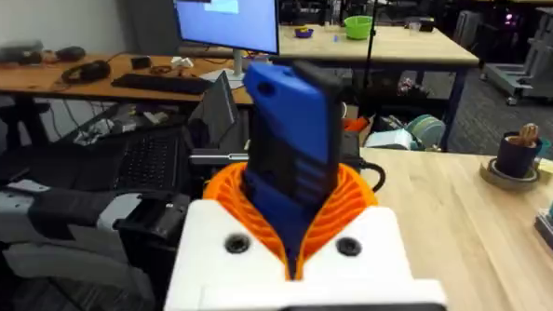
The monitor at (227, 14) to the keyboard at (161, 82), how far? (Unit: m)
roughly 0.43 metres
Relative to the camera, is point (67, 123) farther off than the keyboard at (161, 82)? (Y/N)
Y
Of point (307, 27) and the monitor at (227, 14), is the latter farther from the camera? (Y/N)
N
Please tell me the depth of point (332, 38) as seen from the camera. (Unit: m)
It's roughly 2.42 metres from the lens.
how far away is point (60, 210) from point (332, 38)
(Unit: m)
Estimated: 2.32 metres.
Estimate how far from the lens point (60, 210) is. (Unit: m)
Looks like 0.38 metres.
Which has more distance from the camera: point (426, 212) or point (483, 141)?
Point (483, 141) is more distant.
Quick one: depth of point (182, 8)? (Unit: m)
Looks like 1.67 metres.
